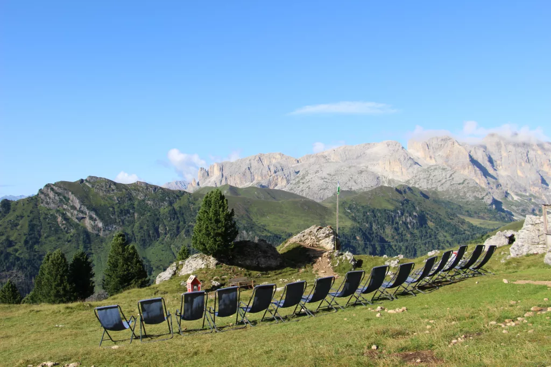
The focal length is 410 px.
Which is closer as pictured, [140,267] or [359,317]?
[359,317]

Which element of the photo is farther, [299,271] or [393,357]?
[299,271]

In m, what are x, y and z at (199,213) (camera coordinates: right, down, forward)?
(-9.18, 3.63, 49.50)

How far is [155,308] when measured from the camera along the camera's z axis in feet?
47.4

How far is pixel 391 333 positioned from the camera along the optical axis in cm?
1091

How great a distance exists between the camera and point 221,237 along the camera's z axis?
149ft

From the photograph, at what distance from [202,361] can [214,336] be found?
3839 mm

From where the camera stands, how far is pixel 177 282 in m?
39.3

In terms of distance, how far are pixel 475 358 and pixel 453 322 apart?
10.9 ft

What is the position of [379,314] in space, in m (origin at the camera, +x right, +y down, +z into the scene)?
(3.62, 4.57, 14.28)

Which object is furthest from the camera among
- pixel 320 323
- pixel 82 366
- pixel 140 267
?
pixel 140 267

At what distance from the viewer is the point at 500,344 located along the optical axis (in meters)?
8.63

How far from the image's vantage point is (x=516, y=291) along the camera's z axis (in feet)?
48.7

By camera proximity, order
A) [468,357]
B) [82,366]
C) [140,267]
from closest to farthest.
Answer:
[468,357], [82,366], [140,267]

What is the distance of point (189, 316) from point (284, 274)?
27368 mm

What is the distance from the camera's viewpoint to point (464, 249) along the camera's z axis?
2128 centimetres

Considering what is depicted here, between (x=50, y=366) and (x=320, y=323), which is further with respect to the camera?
(x=320, y=323)

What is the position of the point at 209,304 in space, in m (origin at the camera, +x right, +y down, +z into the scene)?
(-3.68, 6.76, 22.92)

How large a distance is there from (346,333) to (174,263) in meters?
37.5

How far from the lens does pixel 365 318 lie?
1413 centimetres

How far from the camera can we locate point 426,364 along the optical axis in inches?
330

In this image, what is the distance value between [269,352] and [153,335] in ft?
22.8

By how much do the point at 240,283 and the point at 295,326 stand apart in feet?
74.8
